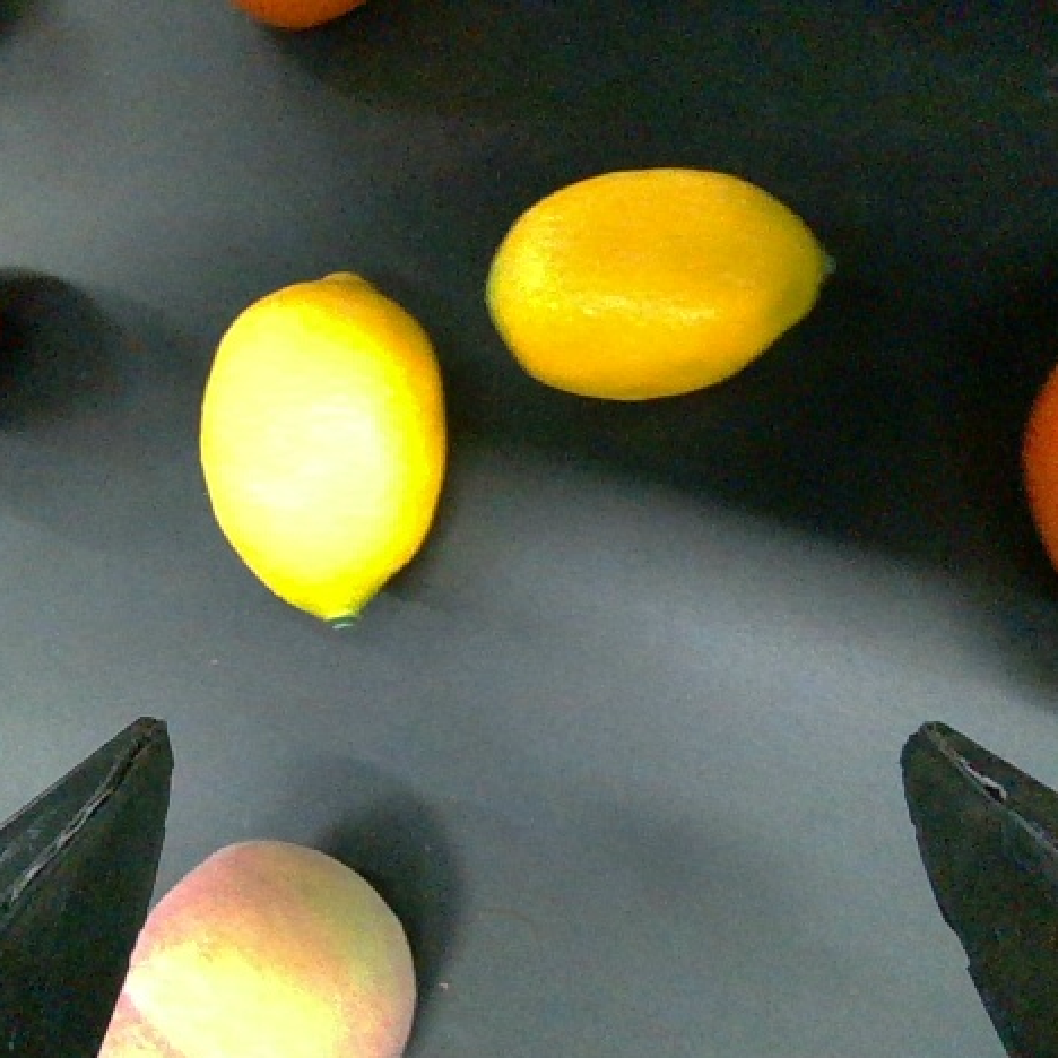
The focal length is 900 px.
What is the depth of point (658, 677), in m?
0.249
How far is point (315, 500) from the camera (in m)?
0.219
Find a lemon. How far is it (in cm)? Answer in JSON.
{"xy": [324, 441], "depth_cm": 21.9}
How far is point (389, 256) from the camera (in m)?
0.288
